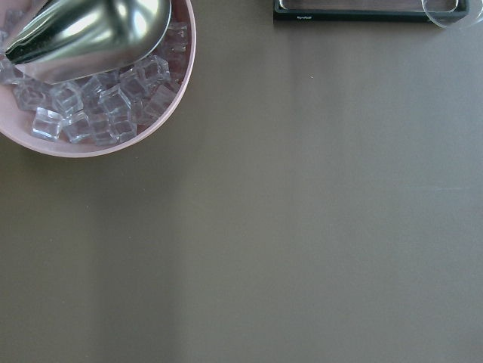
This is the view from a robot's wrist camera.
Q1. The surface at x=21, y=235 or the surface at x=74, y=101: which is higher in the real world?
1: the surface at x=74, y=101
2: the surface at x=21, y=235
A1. 1: the surface at x=74, y=101

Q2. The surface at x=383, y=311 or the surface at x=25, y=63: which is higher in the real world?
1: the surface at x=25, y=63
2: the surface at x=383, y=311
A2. 1: the surface at x=25, y=63

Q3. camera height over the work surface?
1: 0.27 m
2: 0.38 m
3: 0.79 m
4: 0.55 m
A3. 2: 0.38 m

